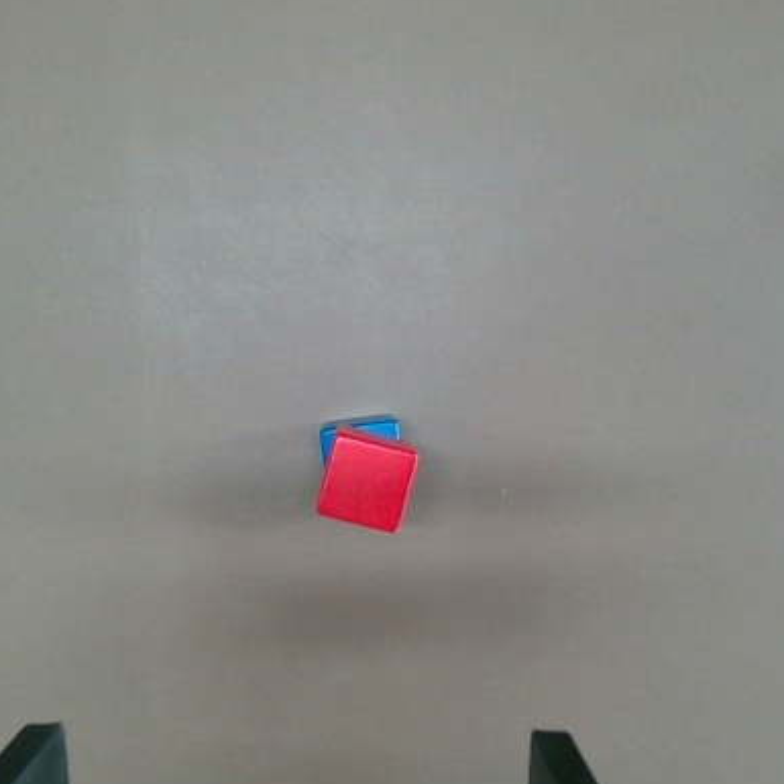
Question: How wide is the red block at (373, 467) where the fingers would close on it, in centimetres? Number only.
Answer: 5.0

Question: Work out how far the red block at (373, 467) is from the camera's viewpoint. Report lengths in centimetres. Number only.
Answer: 45.0

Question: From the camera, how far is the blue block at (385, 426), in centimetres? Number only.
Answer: 49.6

